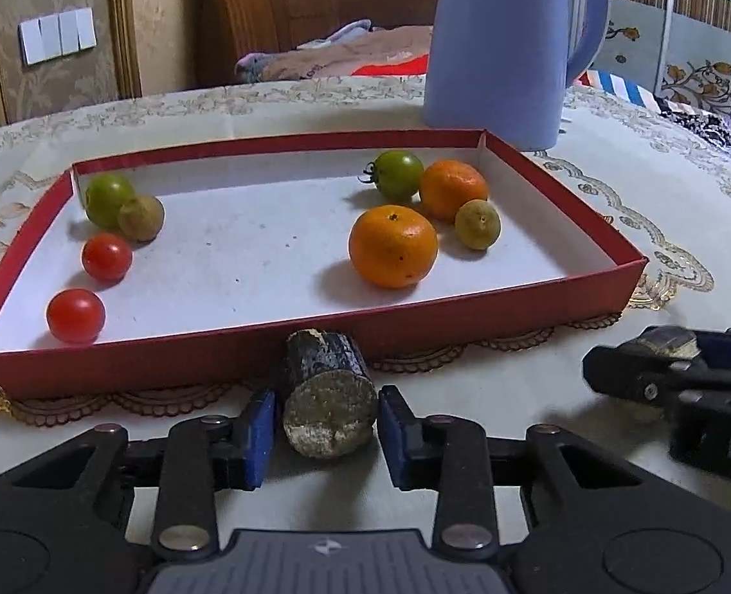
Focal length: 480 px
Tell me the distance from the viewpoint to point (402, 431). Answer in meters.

That's 0.111 m.

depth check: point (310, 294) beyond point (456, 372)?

yes

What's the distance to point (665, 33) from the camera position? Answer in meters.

It's about 2.490 m away.

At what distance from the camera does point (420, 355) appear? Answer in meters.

0.205 m or so.

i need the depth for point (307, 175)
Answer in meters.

It's about 0.333 m away.

